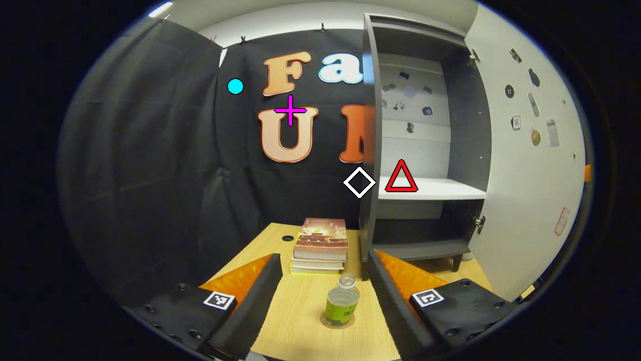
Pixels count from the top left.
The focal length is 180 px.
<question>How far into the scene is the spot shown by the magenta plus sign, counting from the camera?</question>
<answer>~0.899 m</answer>
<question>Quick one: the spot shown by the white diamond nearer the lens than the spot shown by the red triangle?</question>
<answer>no</answer>
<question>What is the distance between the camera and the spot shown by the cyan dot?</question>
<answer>~0.889 m</answer>
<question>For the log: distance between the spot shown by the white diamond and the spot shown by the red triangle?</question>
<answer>~0.256 m</answer>
